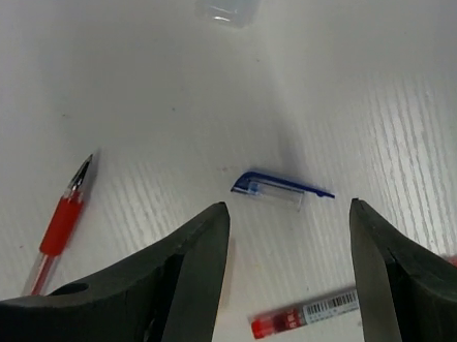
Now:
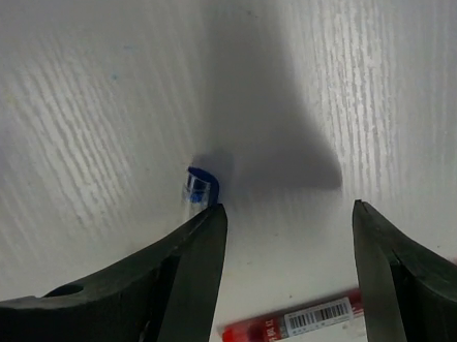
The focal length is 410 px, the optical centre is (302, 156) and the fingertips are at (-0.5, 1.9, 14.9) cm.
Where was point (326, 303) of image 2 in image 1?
[338, 293]
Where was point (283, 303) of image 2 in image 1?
[302, 293]
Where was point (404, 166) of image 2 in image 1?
[387, 168]
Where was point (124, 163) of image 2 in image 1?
[178, 171]
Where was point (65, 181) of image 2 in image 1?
[139, 185]
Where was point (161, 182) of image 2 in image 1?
[203, 185]
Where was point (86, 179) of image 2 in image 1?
[153, 183]
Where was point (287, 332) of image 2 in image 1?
[305, 319]
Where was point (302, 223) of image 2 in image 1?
[312, 219]
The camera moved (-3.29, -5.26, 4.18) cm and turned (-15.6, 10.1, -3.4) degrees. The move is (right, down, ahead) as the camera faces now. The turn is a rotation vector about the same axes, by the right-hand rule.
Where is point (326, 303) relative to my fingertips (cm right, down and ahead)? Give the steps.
Match in image 1: (338, 293)
Lens distortion: small
Corrected for the turn = (338, 293) rotated by (15.6, -10.1, 3.4) degrees = (261, 176)
Disparity in y = 176 - 303 = -127 px
Pixels from centre = 176 - 156 = 20 px
Depth = (focal length · move down - pixels from centre · move ahead) / disparity = (410 · (-5.26) - 20 · 4.18) / (-127) = (-2156.6 - 83.6) / (-127) = -2240.2 / (-127) = 17.6 cm
Right of the camera = (x - centre x) · depth / focal length = (326 - 302) · 17.6 / 410 = 1.0 cm
Down from the camera = (y - centre y) · depth / focal length = (303 - 156) · 17.6 / 410 = 6.3 cm
Offset = (right, down, depth) - fingertips = (1.0, 6.3, 17.6) - (-0.5, 1.9, 14.9) = (1.5, 4.4, 2.7) cm
Between the fingers? no
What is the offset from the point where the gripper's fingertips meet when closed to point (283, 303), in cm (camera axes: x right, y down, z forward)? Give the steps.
Match in image 1: (302, 293)
Lens distortion: small
Corrected for the turn = (302, 293) rotated by (15.6, -10.1, 3.4) degrees = (226, 175)
Disparity in y = 175 - 303 = -128 px
Pixels from centre = 175 - 156 = 19 px
Depth = (focal length · move down - pixels from centre · move ahead) / disparity = (410 · (-5.26) - 19 · 4.18) / (-128) = (-2156.6 - 79.42) / (-128) = -2236.02 / (-128) = 17.5 cm
Right of the camera = (x - centre x) · depth / focal length = (283 - 302) · 17.5 / 410 = -0.8 cm
Down from the camera = (y - centre y) · depth / focal length = (303 - 156) · 17.5 / 410 = 6.3 cm
Offset = (right, down, depth) - fingertips = (-0.8, 6.3, 17.5) - (-0.5, 1.9, 14.9) = (-0.3, 4.4, 2.6) cm
Between the fingers? no
